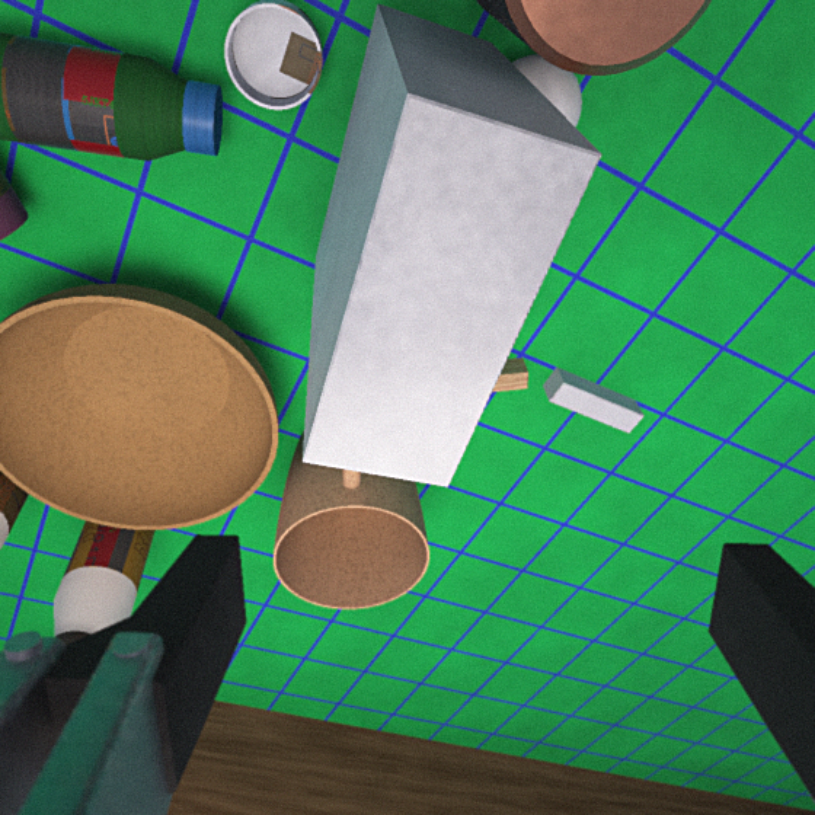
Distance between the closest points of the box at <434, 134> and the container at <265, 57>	1.8 cm
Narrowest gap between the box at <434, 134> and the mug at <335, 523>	6.2 cm
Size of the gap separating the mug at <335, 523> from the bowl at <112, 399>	1.4 cm
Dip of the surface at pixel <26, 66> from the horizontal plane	42 deg
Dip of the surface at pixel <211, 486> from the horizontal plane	66 deg
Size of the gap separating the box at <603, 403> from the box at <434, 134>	11.3 cm
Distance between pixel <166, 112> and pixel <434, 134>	16.8 cm
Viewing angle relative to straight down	38 deg
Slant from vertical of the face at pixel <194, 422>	88 deg
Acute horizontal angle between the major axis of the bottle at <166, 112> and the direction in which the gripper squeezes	10 deg
